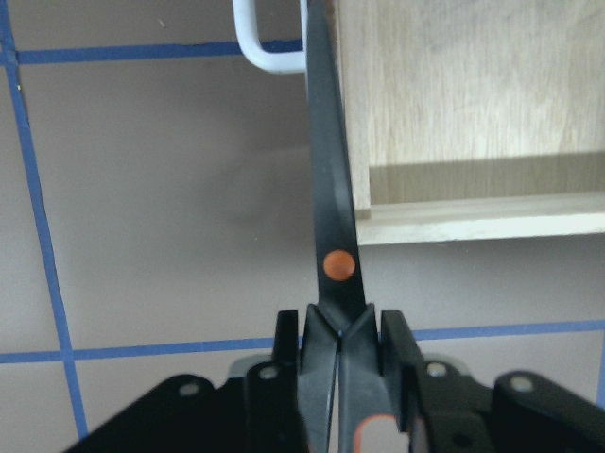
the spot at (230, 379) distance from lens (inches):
4.3
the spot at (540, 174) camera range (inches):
12.8
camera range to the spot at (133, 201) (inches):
13.6
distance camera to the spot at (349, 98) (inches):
9.1
